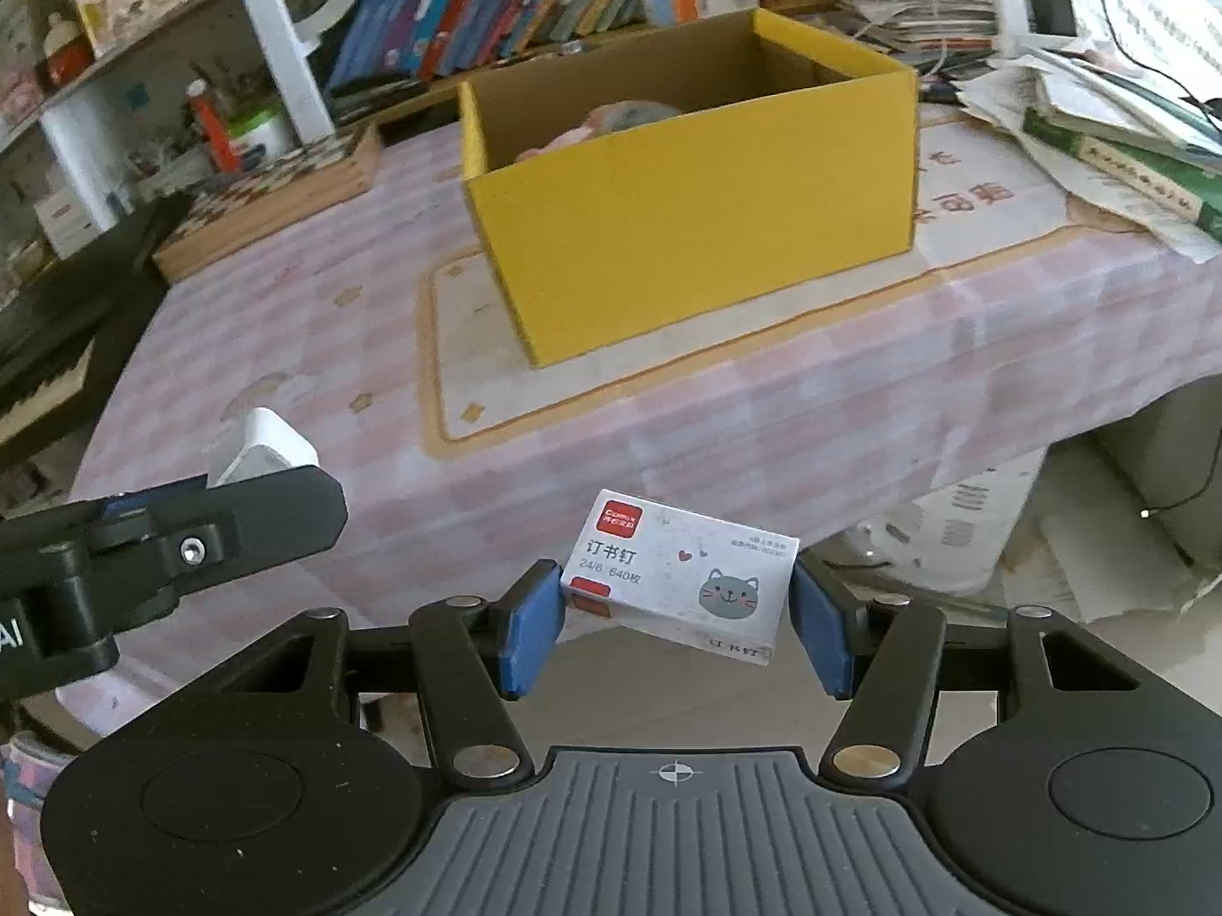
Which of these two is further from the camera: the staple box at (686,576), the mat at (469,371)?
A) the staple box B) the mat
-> B
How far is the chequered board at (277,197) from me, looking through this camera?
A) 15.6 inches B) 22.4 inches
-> B
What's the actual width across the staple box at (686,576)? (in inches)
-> 1.1 inches
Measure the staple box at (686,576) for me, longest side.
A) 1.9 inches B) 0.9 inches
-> A
